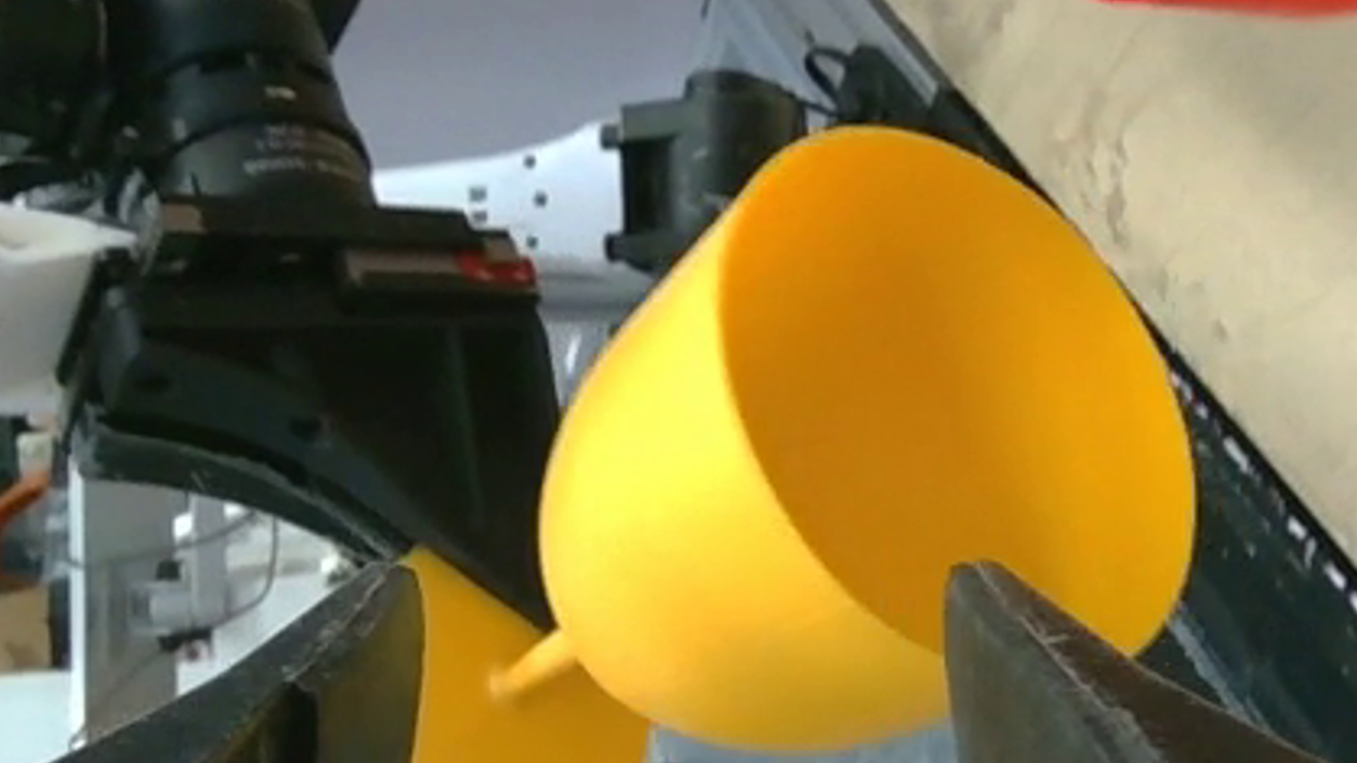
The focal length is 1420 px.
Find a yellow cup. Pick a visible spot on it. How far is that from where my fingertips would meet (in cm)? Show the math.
Where the fingertips would meet: pixel (682, 572), depth ≈ 15.0 cm
Yellow cup: pixel (878, 407), depth ≈ 18.8 cm
Ahead = object depth - fingertip depth = 18.8 - 15.0 = 3.8 cm
Right of the fingertips ≈ 2.6 cm
Down from the fingertips ≈ -1.8 cm
Straight-line distance = √(ahead² + right² + down²) = √(3.8² + 2.6² + (-1.8)²) = 4.9 cm
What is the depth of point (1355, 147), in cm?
43.3
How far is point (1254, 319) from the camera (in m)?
0.47
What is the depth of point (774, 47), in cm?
79.8
